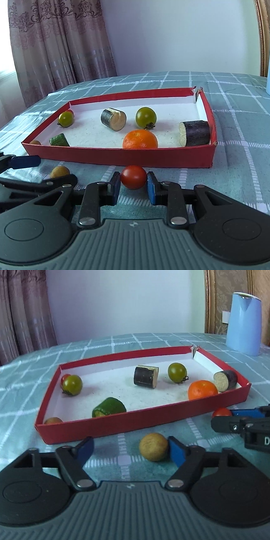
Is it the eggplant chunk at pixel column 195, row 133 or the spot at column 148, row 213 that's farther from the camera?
The eggplant chunk at pixel column 195, row 133

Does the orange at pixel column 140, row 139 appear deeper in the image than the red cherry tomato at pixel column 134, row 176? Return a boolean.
True

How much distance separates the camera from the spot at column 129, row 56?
1271 mm

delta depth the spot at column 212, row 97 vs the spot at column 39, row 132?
50 mm

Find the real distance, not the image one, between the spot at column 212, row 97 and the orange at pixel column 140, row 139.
258 mm

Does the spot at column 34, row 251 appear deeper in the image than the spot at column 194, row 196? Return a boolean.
False

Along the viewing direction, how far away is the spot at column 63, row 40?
927 mm

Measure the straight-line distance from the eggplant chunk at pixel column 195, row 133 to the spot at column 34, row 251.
193 mm

